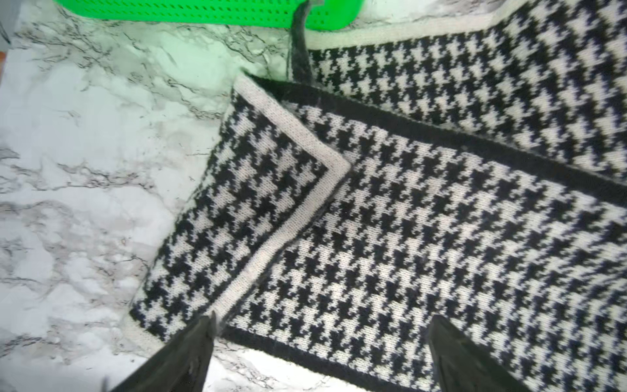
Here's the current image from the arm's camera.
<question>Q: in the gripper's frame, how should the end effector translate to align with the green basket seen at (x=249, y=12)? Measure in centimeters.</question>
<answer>6.2 left; 14.1 up</answer>
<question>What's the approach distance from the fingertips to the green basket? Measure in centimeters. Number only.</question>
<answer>19.0</answer>
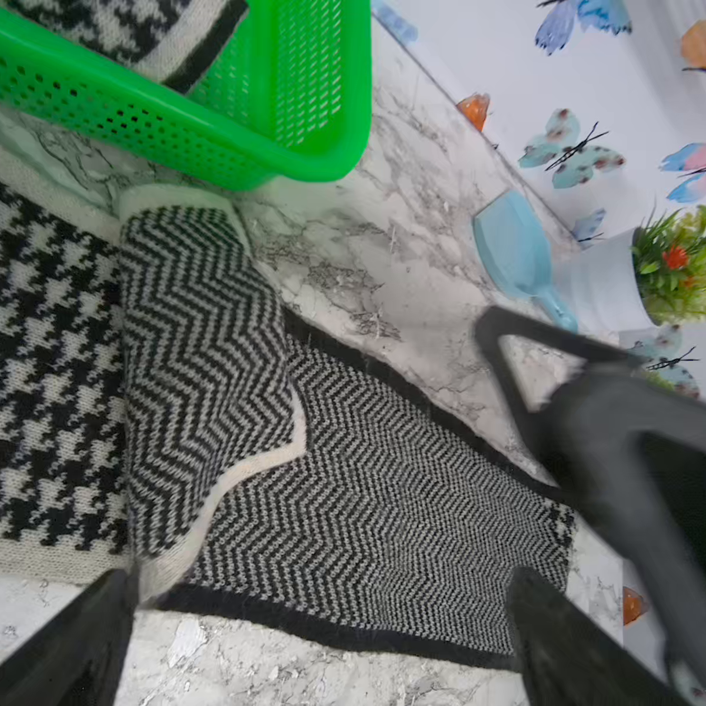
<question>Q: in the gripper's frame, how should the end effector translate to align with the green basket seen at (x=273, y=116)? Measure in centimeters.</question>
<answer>3.2 left; 10.9 up</answer>
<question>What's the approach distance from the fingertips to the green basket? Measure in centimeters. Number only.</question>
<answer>31.6</answer>
